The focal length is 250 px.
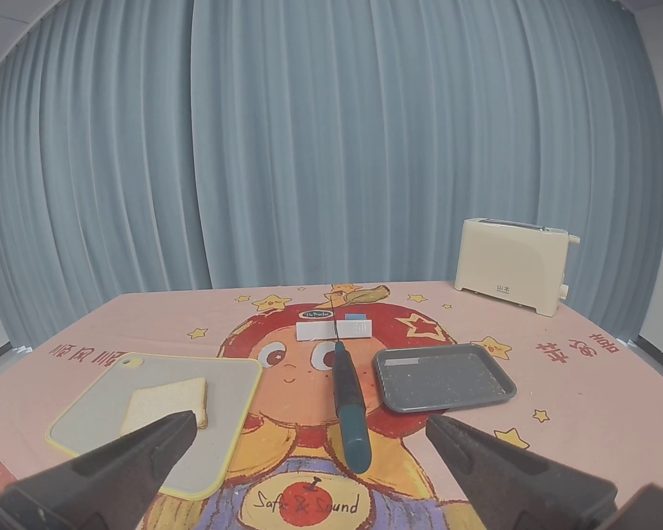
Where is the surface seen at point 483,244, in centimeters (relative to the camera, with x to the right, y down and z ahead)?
(31.4, -4.8, 46.9)

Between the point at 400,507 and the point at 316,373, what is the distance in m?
0.18

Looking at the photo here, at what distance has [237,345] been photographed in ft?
1.14

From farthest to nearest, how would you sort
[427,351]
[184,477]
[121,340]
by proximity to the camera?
[121,340] > [427,351] > [184,477]

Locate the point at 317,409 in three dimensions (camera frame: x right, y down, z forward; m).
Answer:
(-0.013, 0.149, 0.228)

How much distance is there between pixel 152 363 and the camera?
29.1cm

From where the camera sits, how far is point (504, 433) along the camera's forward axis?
0.576 ft

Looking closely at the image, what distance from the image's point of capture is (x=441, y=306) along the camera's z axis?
460 millimetres

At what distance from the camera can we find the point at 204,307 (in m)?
0.49

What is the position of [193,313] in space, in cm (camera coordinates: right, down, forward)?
(-29.0, 9.7, 46.2)

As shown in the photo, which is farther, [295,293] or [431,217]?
[431,217]

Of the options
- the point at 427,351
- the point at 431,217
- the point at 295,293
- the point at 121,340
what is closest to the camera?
the point at 427,351

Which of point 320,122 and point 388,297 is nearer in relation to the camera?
point 388,297

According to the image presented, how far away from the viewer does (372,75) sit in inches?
35.23

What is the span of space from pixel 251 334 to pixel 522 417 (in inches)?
15.25

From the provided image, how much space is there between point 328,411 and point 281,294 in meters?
0.35

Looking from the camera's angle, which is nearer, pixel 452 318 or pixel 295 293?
pixel 452 318

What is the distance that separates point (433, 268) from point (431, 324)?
76.5 centimetres

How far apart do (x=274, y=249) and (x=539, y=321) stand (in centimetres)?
99.4

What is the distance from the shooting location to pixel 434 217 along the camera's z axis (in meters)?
1.03

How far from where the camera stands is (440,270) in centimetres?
111.4

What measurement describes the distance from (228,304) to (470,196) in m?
1.08

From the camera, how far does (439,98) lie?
90.9cm
